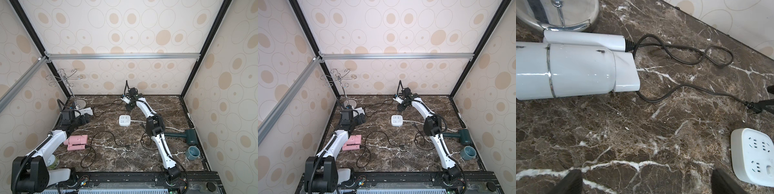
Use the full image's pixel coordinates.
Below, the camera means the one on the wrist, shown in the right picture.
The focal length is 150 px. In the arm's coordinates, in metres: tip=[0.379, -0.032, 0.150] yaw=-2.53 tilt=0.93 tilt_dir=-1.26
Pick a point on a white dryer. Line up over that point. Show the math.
White dryer: at (565, 71)
Where the gripper would land: (610, 168)
Gap right in the picture ~ -0.072 m
Gap up in the picture ~ 0.102 m
Picture right, in the arm's axes = (cos(yaw), sin(yaw)) = (cos(-2.53), sin(-2.53)) = (-0.819, -0.574)
Picture up, in the arm's axes = (-sin(yaw), cos(yaw)) = (0.574, -0.819)
Move = gap right * picture right + gap up * picture up = -0.072 * (-0.819, -0.574) + 0.102 * (0.574, -0.819) = (0.118, -0.042) m
New position = tip + move = (0.379, -0.032) + (0.118, -0.042) = (0.497, -0.074) m
Distance to move = sqrt(0.118**2 + (-0.042)**2) = 0.125 m
Already lined up (within 0.02 m)? 0.125 >= 0.02, so no
